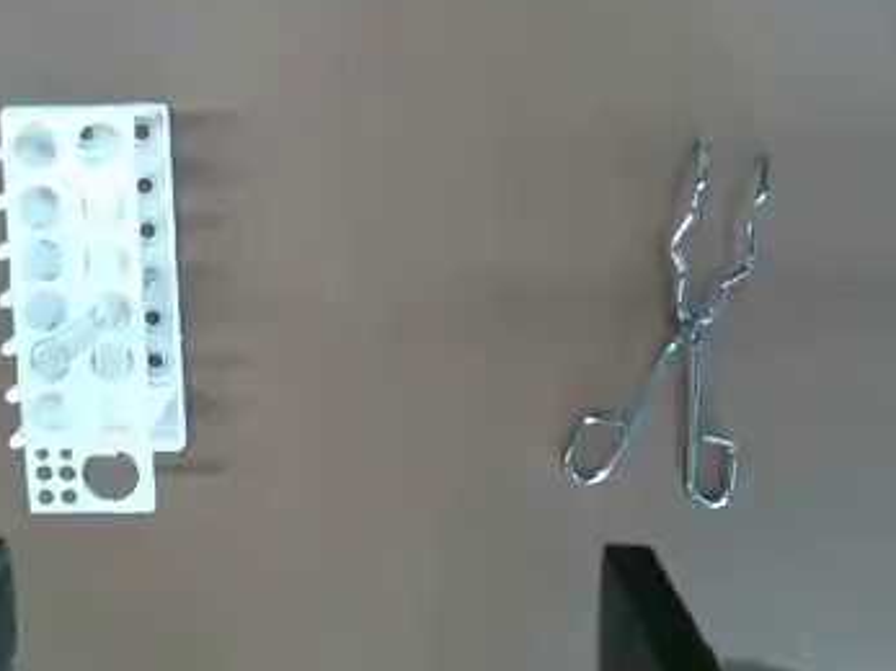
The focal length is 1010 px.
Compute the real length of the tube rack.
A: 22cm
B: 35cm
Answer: A
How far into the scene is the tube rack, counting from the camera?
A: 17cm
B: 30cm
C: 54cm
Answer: C
